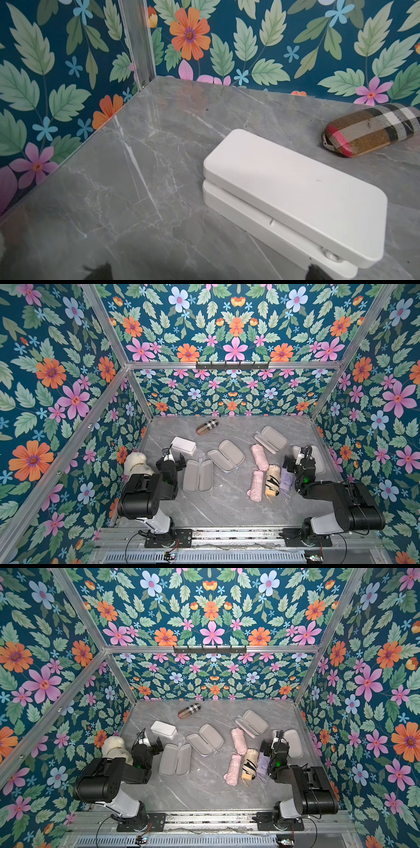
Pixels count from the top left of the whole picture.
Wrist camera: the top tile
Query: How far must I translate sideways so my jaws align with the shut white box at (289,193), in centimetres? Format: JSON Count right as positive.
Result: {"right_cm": 6.3}
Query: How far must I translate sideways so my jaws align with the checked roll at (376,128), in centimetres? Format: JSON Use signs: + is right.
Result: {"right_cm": 21.4}
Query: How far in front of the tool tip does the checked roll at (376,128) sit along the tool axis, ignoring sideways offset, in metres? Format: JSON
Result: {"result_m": 0.185}
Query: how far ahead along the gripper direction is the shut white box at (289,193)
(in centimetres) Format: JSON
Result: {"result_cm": 7.0}
